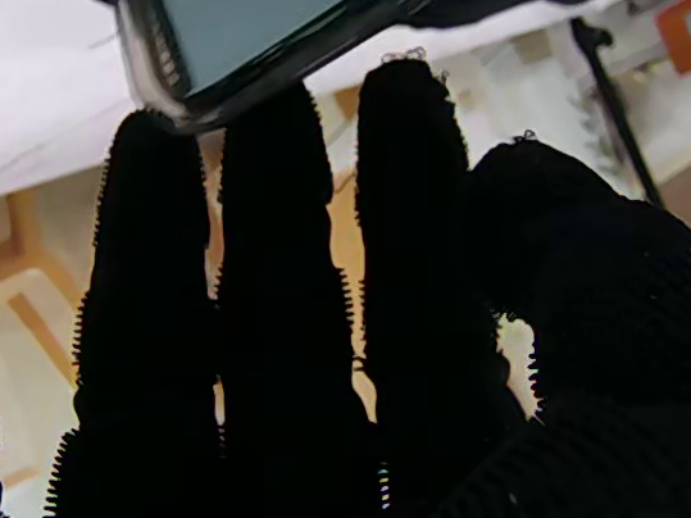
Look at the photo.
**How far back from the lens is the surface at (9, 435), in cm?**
44.8 cm

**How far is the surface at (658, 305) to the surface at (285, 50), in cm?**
7.6 cm

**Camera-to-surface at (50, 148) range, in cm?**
33.4 cm

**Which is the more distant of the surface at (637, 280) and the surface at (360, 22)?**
The surface at (360, 22)

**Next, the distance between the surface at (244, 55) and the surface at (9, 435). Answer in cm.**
40.6 cm

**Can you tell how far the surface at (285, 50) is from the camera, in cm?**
11.6 cm

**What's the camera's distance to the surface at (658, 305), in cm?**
6.3 cm

